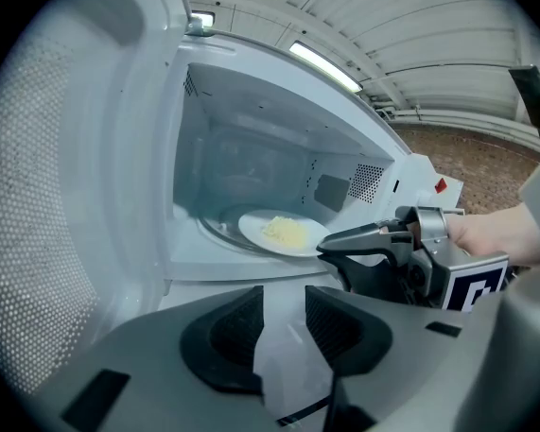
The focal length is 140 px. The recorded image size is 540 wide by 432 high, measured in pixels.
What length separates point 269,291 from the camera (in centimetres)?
17.9

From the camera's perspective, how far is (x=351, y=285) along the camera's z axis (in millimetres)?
118

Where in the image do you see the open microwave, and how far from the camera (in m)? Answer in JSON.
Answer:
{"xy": [255, 140], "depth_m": 0.329}

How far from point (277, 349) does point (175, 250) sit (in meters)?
0.148

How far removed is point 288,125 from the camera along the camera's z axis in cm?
25.1

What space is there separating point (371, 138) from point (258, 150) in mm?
265

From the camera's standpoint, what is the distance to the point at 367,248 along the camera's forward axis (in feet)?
0.411

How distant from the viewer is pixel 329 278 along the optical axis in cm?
22.7

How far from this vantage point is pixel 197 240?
0.561 feet

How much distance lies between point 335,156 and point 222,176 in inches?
10.72

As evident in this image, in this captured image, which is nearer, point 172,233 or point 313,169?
point 172,233

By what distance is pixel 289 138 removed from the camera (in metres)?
0.323

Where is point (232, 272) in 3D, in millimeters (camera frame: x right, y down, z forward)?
(-44, 65, 157)

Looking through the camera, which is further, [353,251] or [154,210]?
[353,251]

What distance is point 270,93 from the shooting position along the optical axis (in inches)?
4.11

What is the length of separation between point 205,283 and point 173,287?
0.040m

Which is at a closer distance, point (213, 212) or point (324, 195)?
point (213, 212)

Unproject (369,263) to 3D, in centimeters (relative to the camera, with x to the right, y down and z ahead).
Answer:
(18.9, 9.1, 22.8)
